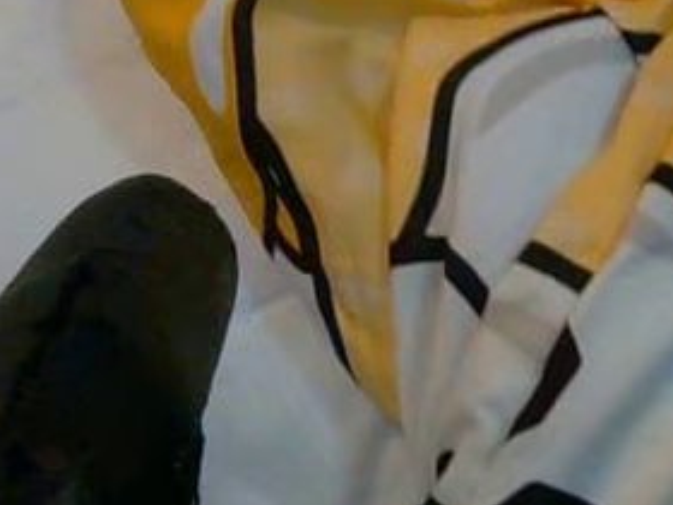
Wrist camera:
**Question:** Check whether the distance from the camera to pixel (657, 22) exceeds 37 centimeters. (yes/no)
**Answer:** No.

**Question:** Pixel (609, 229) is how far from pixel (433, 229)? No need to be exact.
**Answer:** 4 centimeters.

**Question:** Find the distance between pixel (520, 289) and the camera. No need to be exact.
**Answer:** 22 centimeters.

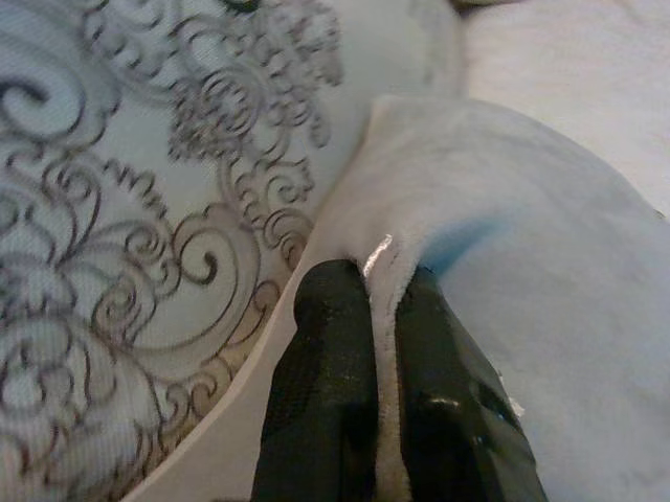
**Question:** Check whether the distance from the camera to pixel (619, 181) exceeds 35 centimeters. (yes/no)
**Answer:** No.

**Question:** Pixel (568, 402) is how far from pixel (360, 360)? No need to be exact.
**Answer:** 6 centimeters.

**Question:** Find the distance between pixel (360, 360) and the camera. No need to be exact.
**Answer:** 6 centimeters.

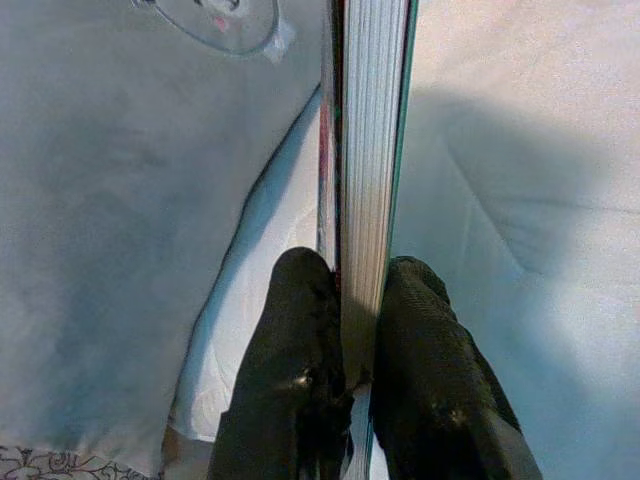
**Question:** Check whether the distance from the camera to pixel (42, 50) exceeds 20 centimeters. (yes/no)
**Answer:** Yes.

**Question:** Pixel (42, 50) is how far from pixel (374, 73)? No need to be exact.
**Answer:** 27 centimeters.

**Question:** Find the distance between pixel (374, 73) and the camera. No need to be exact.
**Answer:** 6 centimeters.

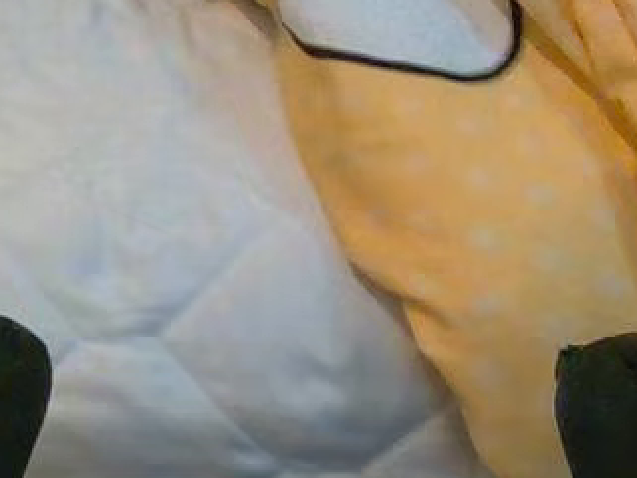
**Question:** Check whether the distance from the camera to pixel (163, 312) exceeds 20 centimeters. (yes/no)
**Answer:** Yes.

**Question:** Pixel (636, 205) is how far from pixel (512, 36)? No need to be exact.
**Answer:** 10 centimeters.

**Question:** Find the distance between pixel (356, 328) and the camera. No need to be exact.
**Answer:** 37 centimeters.

